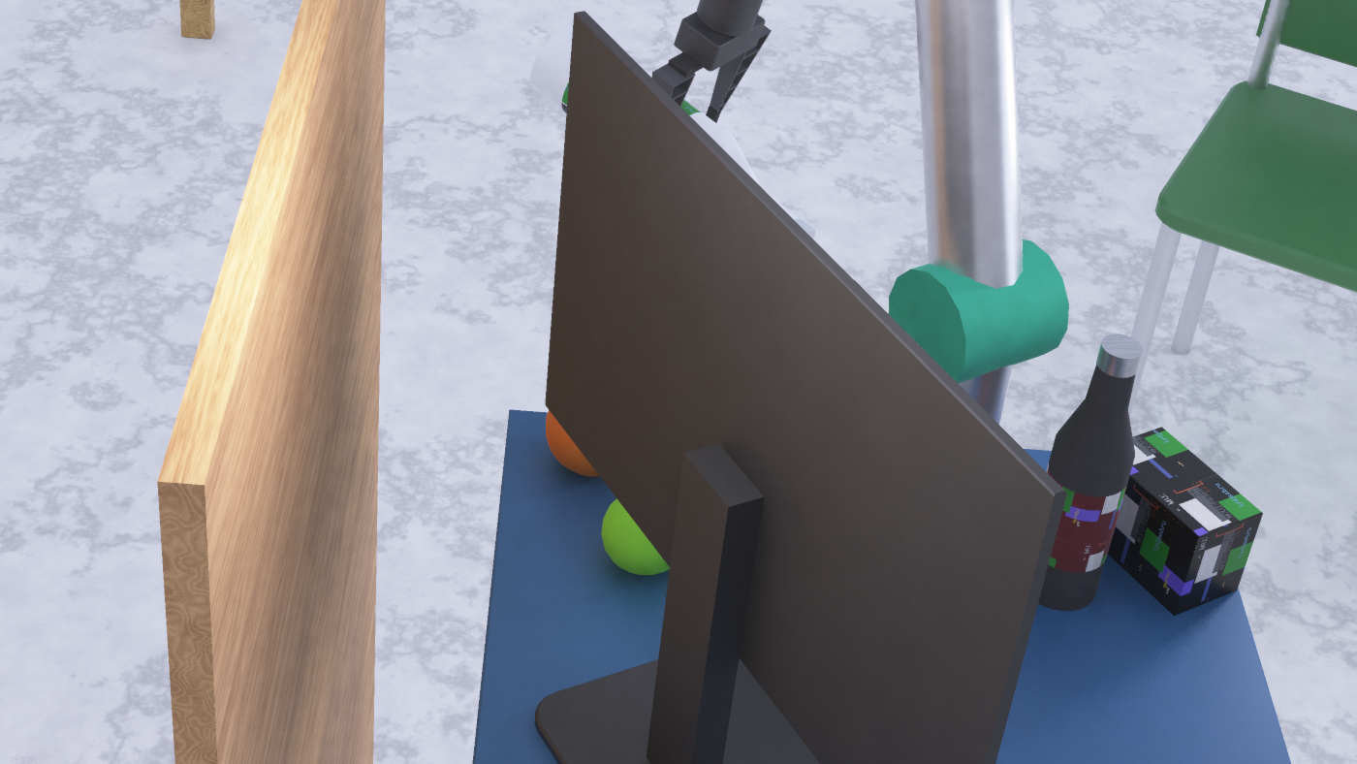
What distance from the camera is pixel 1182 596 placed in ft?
5.48

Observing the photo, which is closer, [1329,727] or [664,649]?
[664,649]

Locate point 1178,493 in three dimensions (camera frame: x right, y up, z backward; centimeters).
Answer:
(38.4, -8.6, -167.1)

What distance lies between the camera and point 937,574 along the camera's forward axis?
1.16 metres

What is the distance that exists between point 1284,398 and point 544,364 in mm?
1100

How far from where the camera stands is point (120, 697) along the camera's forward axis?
2533 millimetres

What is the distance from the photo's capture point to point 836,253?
3431mm

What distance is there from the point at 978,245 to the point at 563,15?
8.089 feet

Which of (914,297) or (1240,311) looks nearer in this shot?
(914,297)

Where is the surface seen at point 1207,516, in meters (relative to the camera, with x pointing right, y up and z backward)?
(0.401, -0.102, -1.652)

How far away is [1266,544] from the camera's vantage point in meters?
2.96

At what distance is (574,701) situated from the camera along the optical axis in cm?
153.4

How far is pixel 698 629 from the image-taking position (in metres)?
1.38

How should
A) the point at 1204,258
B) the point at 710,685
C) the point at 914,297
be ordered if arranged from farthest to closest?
the point at 1204,258
the point at 914,297
the point at 710,685

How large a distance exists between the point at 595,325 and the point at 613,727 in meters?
0.28

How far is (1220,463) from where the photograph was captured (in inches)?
121.71

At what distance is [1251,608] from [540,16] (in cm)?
178.1
